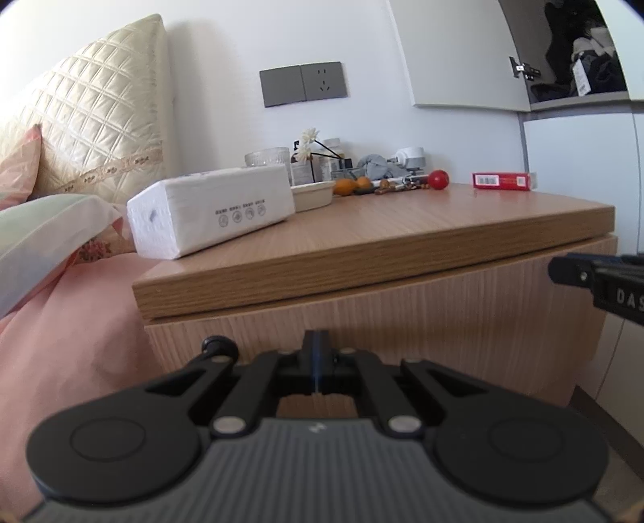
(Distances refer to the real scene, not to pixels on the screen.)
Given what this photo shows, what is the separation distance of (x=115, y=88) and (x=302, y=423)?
594 mm

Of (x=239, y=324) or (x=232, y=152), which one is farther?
(x=232, y=152)

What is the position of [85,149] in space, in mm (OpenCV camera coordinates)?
(-423, -213, 381)

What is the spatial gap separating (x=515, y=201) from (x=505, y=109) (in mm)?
529

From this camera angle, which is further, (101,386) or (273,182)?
(273,182)

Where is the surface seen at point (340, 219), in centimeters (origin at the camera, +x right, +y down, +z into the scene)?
(1.8, -4.1, 24.9)

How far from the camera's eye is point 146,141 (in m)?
0.416

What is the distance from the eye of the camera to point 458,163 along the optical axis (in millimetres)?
604

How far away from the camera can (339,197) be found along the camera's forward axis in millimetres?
459

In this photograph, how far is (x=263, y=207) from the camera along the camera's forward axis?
0.256 meters

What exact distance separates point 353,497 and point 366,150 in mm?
617

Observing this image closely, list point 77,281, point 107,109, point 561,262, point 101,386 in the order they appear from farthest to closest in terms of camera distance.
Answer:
point 107,109, point 77,281, point 101,386, point 561,262

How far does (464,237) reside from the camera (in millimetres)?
164

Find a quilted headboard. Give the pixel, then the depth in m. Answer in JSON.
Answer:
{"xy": [93, 125], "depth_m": 0.373}

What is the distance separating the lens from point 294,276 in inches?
6.42

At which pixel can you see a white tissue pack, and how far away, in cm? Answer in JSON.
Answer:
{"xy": [213, 211], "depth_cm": 21.2}

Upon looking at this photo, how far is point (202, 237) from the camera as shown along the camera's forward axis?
205mm

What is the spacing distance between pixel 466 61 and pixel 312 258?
681 mm

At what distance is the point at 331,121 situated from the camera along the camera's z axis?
1.826ft
